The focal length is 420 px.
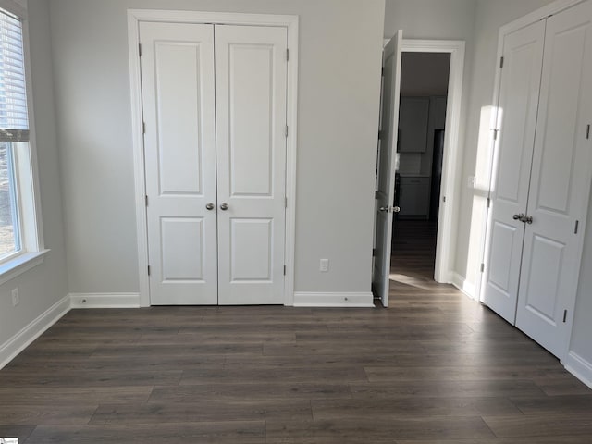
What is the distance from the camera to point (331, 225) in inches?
149

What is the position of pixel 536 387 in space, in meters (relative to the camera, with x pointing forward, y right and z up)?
(2.61, 1.49, -1.03)

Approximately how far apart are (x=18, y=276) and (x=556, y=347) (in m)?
3.82

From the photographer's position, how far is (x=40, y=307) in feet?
10.7

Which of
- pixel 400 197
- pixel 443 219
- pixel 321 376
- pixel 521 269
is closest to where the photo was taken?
pixel 321 376

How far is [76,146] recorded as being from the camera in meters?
3.54

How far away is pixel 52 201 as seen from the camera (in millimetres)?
3434

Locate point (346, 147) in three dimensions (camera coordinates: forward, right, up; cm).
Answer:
(367, 44, 65)

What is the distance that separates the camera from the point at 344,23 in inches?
138

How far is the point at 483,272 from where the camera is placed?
3.97 metres

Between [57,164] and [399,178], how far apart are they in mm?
6500

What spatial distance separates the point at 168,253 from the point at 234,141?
3.81ft

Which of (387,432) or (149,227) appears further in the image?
(149,227)

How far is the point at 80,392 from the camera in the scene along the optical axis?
2.47 metres

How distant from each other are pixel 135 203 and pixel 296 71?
1778 mm

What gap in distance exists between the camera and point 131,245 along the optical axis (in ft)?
12.2

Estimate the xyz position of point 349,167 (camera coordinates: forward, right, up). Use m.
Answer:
(3.70, 0.47, 0.48)

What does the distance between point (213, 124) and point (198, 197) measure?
2.11 feet

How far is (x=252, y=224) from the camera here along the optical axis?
3.74m

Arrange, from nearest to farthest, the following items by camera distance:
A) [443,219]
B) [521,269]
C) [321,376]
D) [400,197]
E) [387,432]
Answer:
[387,432], [321,376], [521,269], [443,219], [400,197]

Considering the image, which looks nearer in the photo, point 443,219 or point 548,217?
point 548,217

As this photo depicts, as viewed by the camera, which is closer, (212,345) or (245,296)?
(212,345)

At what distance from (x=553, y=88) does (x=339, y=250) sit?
6.76ft
